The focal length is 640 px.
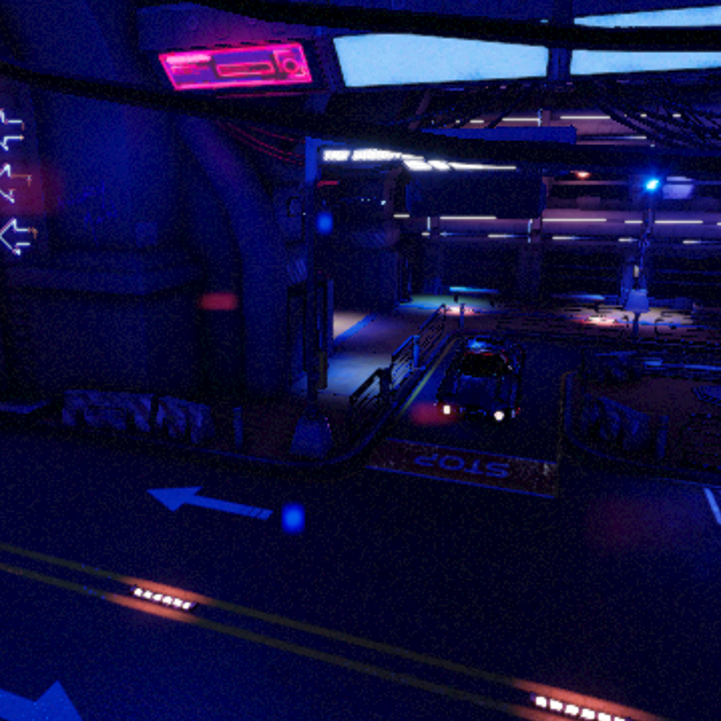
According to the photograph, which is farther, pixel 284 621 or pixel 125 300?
pixel 125 300

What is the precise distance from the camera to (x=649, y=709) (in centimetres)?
861

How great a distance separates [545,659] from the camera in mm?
9374

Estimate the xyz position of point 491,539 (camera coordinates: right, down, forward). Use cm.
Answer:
(240, 334, 1235)

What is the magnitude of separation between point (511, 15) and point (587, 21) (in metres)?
1.45

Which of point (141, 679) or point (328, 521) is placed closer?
point (141, 679)

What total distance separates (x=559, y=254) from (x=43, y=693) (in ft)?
102

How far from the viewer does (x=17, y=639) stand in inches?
362

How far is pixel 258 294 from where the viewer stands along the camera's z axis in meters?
18.0

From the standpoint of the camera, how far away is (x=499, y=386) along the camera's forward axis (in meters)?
17.3

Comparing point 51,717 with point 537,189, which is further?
point 537,189

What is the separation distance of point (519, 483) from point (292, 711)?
793 cm

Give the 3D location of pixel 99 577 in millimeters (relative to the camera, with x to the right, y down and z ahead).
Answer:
(-4474, 3688, 10690)

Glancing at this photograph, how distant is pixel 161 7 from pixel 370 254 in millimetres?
17753

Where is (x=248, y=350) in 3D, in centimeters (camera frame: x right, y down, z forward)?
(-334, -31, 1854)

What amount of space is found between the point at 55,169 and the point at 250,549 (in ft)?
37.6

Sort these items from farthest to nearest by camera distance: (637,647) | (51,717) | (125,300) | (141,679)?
1. (125,300)
2. (637,647)
3. (141,679)
4. (51,717)

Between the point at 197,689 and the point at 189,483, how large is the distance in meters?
6.06

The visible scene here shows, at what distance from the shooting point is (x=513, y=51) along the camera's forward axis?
44.9 ft

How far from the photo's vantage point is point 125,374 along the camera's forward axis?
16897 mm

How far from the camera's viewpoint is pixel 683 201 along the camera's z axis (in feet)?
103

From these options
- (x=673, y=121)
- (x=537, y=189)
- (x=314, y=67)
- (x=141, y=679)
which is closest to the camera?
(x=141, y=679)

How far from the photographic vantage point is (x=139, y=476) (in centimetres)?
1426
